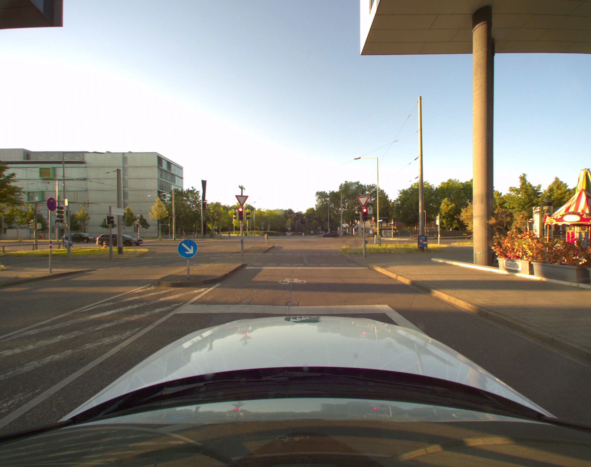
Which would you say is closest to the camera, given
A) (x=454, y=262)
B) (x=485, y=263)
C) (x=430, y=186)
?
(x=485, y=263)

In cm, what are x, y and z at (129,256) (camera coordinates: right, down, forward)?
(-1238, 173, 1606)

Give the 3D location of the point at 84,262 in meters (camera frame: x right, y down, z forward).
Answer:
(-13.34, 1.83, 13.67)

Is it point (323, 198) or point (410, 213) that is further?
point (323, 198)

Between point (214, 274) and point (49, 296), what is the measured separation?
13.6ft

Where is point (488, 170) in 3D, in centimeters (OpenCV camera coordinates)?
(780, -252, 914)

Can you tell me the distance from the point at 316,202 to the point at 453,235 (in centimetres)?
4035

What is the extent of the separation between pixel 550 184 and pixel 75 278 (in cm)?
5855

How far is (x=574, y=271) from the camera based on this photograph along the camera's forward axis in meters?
5.60

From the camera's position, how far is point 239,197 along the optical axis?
46.4ft

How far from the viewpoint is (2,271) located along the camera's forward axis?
9847 mm

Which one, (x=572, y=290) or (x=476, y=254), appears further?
(x=476, y=254)

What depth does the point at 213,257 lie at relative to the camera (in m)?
14.5

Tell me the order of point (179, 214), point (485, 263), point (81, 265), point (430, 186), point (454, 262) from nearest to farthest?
point (485, 263)
point (454, 262)
point (81, 265)
point (179, 214)
point (430, 186)

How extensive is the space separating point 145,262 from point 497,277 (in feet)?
55.7

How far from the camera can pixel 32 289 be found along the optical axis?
22.7 ft

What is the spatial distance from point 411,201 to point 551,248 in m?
60.9

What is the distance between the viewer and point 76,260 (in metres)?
14.1

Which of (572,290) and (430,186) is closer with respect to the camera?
(572,290)

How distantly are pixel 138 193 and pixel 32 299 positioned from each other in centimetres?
7761

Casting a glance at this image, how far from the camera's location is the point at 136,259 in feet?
50.4

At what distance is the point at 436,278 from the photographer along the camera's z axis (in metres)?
6.86

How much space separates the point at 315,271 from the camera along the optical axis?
29.4 ft
